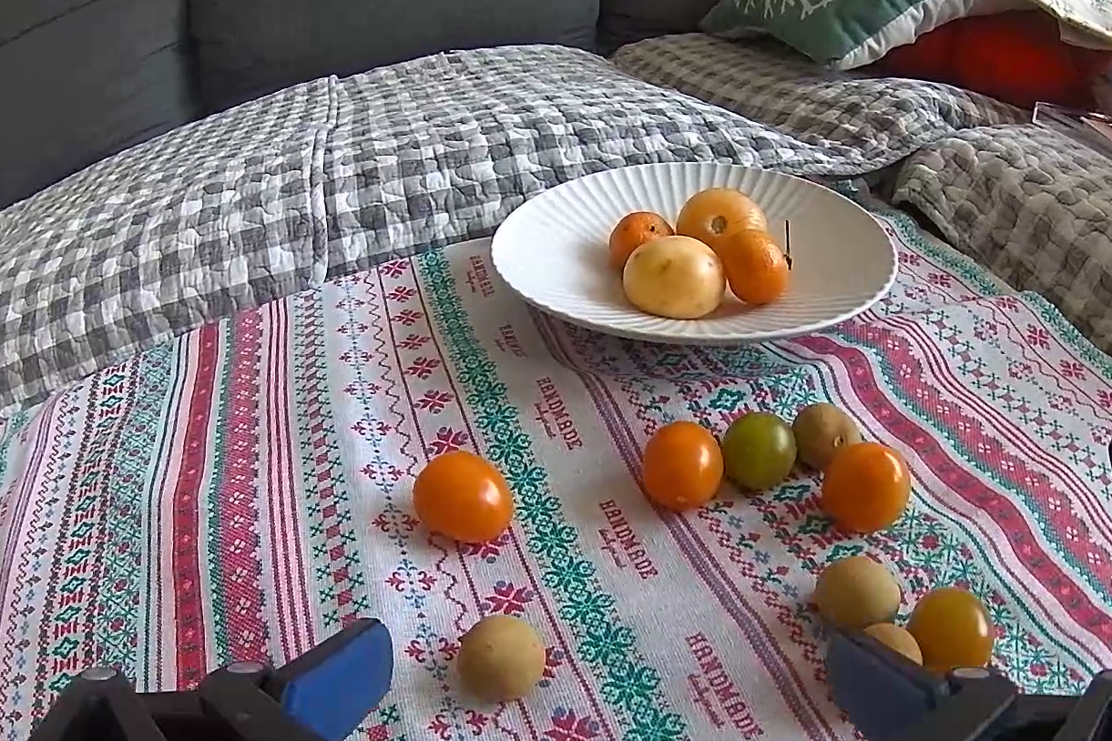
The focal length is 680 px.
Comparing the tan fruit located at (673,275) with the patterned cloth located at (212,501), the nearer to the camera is the patterned cloth.
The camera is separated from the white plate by 360 mm.
